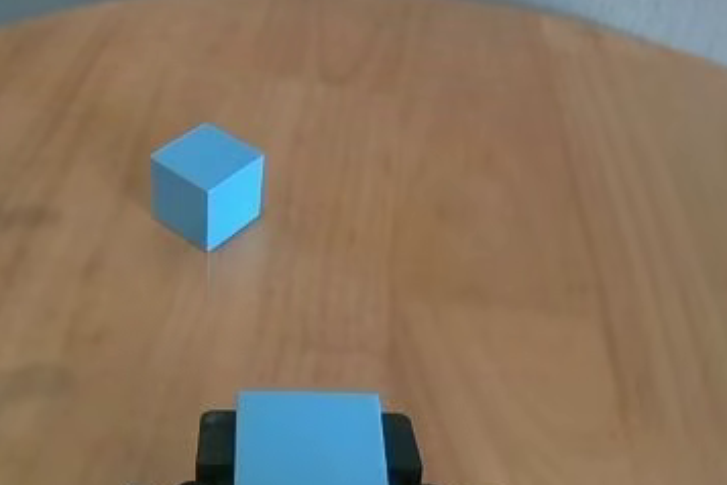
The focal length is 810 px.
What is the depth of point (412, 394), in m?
0.258
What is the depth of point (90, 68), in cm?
39.5
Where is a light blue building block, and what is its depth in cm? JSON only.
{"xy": [210, 174], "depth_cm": 28.9}
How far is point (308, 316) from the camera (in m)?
0.281
